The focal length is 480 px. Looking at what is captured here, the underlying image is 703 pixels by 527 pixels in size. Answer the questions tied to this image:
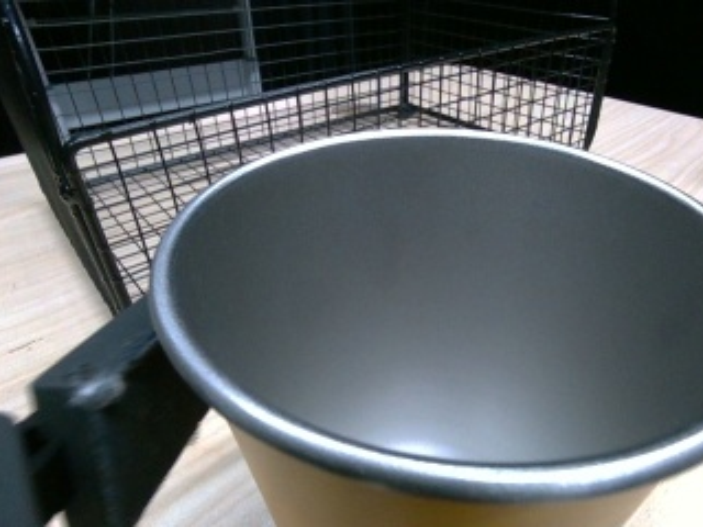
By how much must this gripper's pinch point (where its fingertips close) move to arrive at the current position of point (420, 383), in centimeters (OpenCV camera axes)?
(-0.3, 2.3, 0.3)

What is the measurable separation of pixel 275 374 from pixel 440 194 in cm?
5.3

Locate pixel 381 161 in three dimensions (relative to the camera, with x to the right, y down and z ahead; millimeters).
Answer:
(6, -21, 97)

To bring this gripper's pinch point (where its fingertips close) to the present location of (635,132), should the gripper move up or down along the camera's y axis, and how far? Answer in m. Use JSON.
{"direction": "up", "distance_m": 0.130}

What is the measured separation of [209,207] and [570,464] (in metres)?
0.059

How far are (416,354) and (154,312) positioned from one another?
72 mm

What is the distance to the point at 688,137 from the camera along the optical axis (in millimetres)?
415

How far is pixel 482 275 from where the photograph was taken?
10.3 centimetres

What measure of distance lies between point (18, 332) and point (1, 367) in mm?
22

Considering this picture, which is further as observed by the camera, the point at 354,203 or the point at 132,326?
the point at 354,203

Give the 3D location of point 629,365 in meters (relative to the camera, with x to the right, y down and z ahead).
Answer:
(0.050, 0.018, 0.081)

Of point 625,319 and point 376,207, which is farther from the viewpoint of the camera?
point 376,207

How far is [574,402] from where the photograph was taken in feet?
0.301

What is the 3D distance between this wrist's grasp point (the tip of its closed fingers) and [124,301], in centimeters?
11.4

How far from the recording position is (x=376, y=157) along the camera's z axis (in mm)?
96

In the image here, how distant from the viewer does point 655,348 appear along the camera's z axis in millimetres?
73

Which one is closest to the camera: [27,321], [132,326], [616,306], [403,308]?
[132,326]

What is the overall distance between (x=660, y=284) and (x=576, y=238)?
0.020 meters

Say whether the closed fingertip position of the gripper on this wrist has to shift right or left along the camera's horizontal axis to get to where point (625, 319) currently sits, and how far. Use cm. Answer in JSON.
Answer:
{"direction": "right", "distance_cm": 3.2}

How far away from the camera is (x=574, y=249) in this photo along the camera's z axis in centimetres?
9.6

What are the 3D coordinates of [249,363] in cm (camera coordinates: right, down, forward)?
(-1.8, 1.8, 8.6)

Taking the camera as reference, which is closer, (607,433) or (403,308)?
(607,433)

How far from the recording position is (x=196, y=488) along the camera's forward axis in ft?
0.512

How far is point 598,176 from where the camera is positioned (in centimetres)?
8.5

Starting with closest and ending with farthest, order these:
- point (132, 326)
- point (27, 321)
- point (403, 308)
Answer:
point (132, 326) → point (403, 308) → point (27, 321)

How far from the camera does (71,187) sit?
14.6cm

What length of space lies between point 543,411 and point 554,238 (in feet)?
0.123
